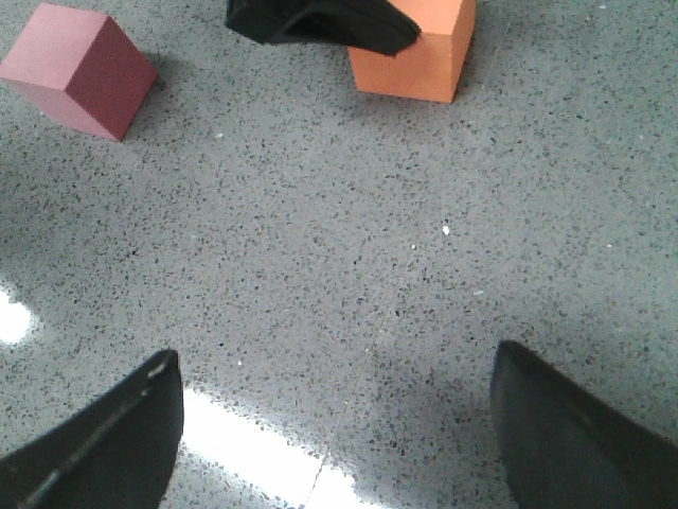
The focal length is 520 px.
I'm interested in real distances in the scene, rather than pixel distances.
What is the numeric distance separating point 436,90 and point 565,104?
75 millimetres

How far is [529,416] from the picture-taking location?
9.7 cm

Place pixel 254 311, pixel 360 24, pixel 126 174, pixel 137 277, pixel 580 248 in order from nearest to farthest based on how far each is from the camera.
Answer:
1. pixel 360 24
2. pixel 580 248
3. pixel 254 311
4. pixel 137 277
5. pixel 126 174

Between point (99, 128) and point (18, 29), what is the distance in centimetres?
15.9

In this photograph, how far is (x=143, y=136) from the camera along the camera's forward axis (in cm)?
36.7

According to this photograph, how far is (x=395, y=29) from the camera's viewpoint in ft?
0.867

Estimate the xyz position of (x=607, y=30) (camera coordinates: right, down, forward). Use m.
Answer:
(0.166, -0.130, 0.322)

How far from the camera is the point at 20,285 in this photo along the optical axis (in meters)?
0.345

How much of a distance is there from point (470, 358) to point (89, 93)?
28.0cm

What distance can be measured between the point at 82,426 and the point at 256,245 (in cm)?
23.8

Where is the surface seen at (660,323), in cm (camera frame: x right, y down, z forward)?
(16.0, 4.0, 25.9)

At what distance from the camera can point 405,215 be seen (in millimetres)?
306

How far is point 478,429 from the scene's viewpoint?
259 millimetres

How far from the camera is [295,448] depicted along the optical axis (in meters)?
0.274

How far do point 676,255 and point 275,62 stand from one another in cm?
27.1

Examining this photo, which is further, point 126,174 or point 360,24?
point 126,174

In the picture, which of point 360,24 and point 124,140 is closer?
point 360,24

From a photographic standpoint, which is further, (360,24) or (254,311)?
(254,311)

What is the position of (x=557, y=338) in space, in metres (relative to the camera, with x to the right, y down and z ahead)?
(0.112, 0.049, 0.266)

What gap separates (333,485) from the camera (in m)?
0.264

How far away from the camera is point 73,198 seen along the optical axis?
360 mm

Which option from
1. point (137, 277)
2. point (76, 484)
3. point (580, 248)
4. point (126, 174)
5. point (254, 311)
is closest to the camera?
point (76, 484)

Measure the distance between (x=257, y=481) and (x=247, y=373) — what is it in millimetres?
55
